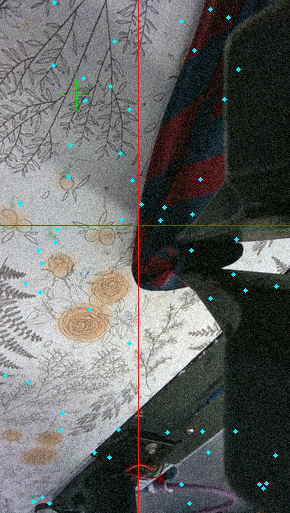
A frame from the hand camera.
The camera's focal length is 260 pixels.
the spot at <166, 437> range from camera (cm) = 31.4
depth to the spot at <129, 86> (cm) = 13.3
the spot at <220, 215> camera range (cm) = 8.1
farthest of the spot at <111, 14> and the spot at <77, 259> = spot at <77, 259>
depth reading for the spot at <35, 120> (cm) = 13.5
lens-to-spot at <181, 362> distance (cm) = 25.1
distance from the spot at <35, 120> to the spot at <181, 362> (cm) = 22.8
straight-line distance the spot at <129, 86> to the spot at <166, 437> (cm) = 36.0
